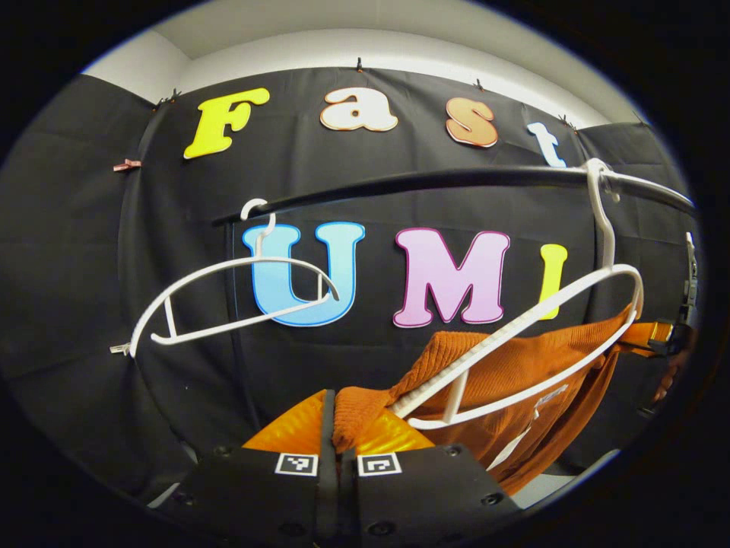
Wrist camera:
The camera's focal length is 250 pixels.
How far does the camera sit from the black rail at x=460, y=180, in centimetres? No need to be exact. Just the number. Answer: 17
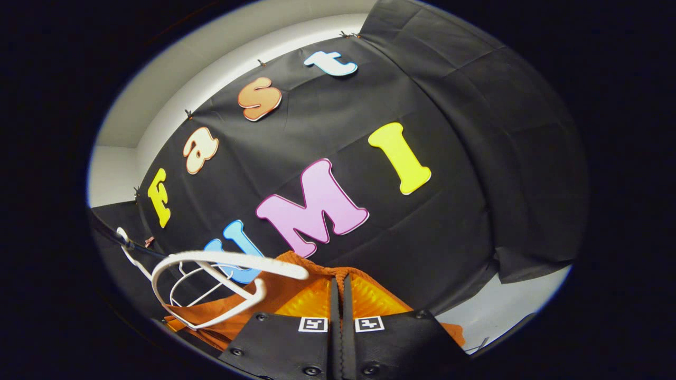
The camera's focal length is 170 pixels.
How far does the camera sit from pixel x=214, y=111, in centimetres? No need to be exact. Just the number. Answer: 57
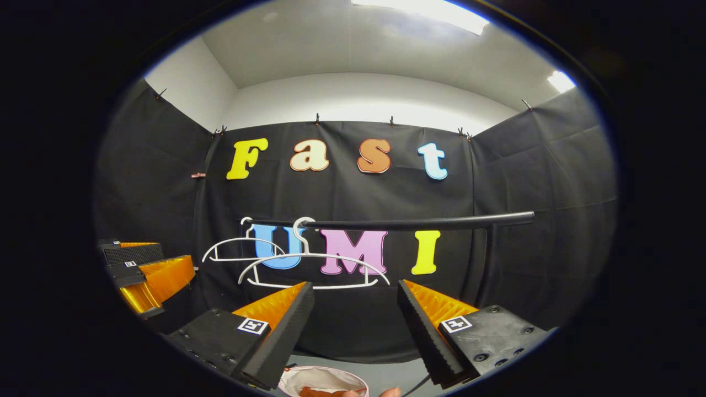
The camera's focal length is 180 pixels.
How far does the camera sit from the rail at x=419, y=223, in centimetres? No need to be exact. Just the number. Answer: 24
